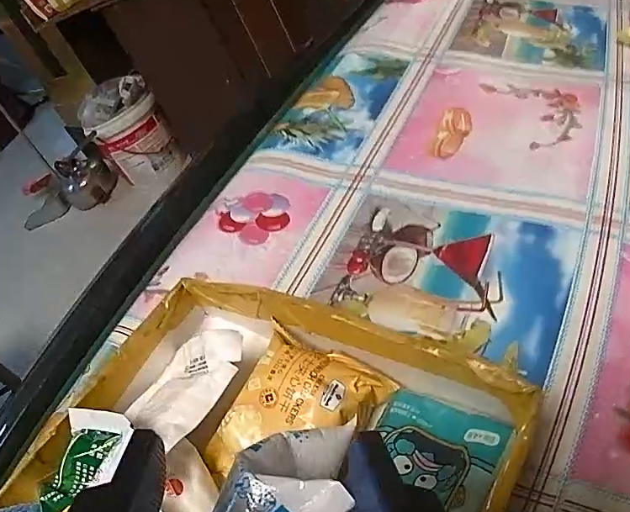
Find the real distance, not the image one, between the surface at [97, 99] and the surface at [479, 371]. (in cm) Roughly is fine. 191 centimetres
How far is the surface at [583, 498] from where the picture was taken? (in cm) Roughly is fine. 16 centimetres
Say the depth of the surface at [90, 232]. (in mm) 1864 millimetres
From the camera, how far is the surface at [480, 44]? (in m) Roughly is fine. 0.38 metres
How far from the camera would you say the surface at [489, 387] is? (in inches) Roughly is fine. 7 inches
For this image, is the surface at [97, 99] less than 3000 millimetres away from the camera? yes
